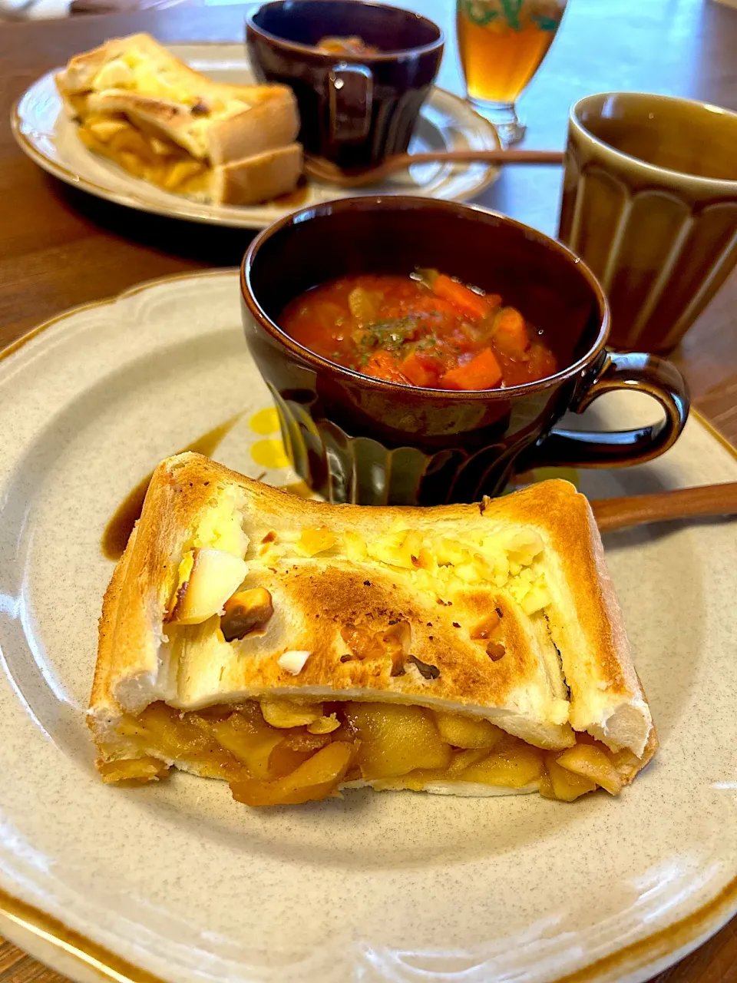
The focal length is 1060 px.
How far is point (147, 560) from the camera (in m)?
0.284
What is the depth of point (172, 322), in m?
0.391
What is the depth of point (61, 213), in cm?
45.4
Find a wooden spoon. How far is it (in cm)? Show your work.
Location: (407, 160)
Endpoints: (307, 173), (562, 153)
Apparent size = √((562 − 307)² + (173 − 153)²) = 256 px
Actual size ≈ 12.0 cm
Distance = focal length × actual size ÷ apparent size = 1060 × 12.0 ÷ 256 = 49.7 cm
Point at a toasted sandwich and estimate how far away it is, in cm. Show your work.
Location: (364, 646)
Endpoints: (100, 627), (631, 666)
Apparent size = √((631 − 100)² + (666 − 627)²) = 532 px
Actual size ≈ 14.1 cm
Distance = focal length × actual size ÷ apparent size = 1060 × 14.1 ÷ 532 = 28.1 cm
